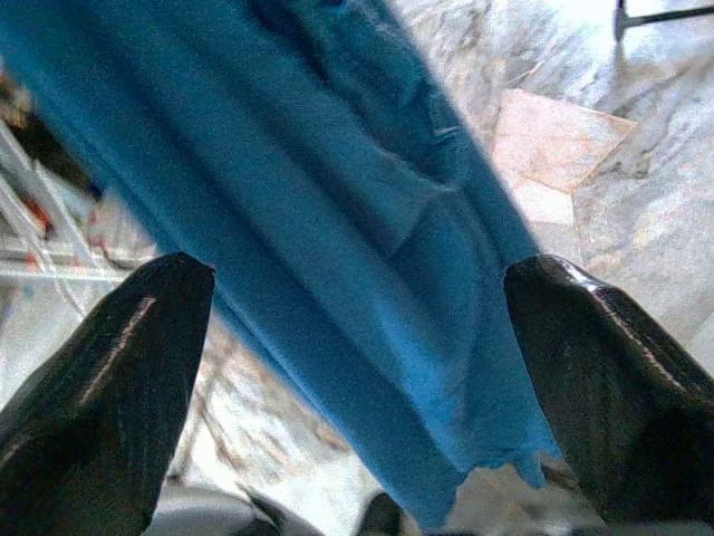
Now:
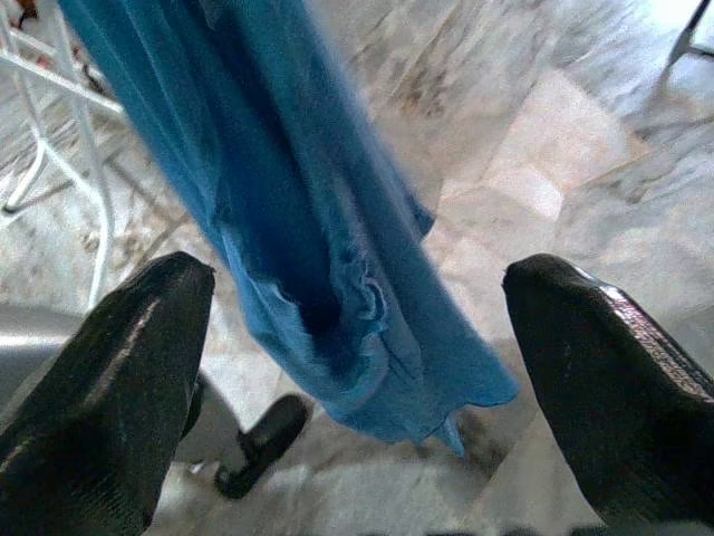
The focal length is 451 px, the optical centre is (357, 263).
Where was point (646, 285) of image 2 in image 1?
[695, 250]
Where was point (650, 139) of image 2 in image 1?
[632, 112]
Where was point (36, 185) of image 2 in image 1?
hidden
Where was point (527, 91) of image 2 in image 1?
[495, 117]
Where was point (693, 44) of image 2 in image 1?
[631, 16]
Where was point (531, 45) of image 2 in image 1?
[483, 78]
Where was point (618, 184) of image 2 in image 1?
[619, 166]
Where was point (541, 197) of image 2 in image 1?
[549, 206]
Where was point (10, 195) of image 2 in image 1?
hidden
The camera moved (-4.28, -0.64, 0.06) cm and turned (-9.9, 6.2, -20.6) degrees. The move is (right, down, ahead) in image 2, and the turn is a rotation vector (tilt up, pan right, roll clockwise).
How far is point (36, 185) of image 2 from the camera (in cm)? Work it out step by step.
Same point in image 1: hidden, so can't triangulate
Depth by eye ≈ 124.2 cm
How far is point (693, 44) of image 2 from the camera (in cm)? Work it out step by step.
Same point in image 1: (631, 16)
Lens distortion: small
Corrected for the turn = (631, 16) rotated by (9.9, -6.2, 20.6) degrees = (673, 40)
Shift in x = 673 − 693 = -20 px
Pixels from centre = 673 − 357 = 316 px
Depth = (focal length × move right − pixels from centre × move ahead) / shift = (451 × (-4.28) − 316 × 0.06) / (-20) = (-1930.28 − 18.96) / (-20) = -1949.24 / (-20) = 97.5 cm
